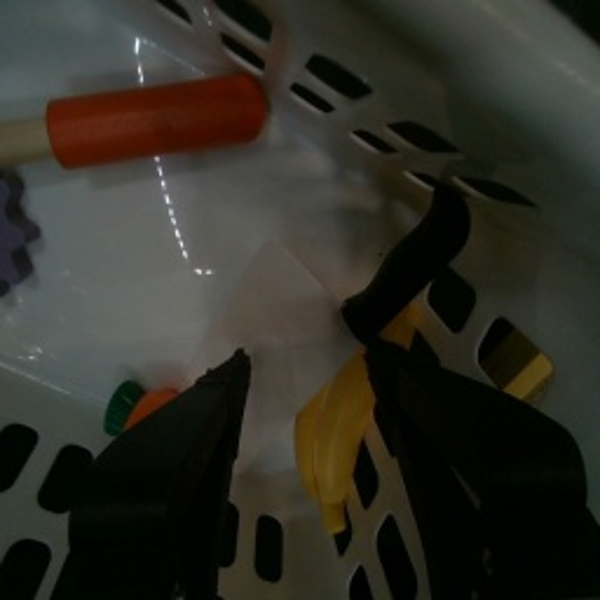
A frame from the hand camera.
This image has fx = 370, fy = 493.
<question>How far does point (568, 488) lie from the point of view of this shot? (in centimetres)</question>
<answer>Around 7.1 cm</answer>
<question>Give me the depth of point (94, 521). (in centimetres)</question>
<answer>Around 6.9 cm</answer>
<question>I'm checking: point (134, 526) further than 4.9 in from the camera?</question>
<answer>No</answer>
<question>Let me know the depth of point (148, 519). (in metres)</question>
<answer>Around 0.069 m</answer>
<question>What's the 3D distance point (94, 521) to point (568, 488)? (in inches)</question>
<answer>Around 3.6 in</answer>
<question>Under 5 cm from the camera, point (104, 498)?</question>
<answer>No</answer>
